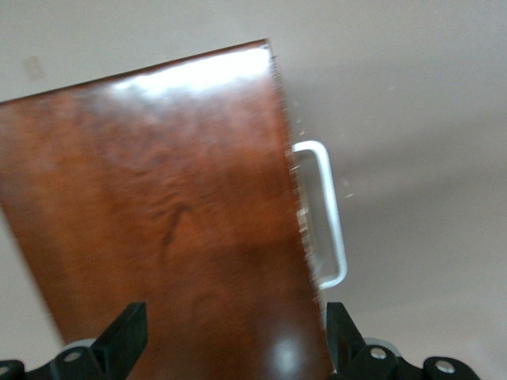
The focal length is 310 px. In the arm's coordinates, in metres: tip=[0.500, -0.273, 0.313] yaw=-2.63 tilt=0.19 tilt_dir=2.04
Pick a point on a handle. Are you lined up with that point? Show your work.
Handle: at (310, 146)
Spot straight below the gripper: (245, 228)
Offset right in the image ≈ 0.091 m
Offset up in the image ≈ 0.044 m
Image right, in the arm's axes = (cos(yaw), sin(yaw)) = (cos(-2.63), sin(-2.63)) = (-0.872, -0.490)
Image up, in the arm's axes = (-sin(yaw), cos(yaw)) = (0.490, -0.872)
Move = offset right * image right + offset up * image up = 0.091 * (-0.872, -0.490) + 0.044 * (0.490, -0.872) = (-0.058, -0.083) m
Goal = tip + move = (0.500, -0.273) + (-0.058, -0.083) = (0.442, -0.356) m
Length of the move = sqrt((-0.058)^2 + (-0.083)^2) = 0.101 m
Lined up (within 0.02 m)? 0.101 >= 0.02, so no
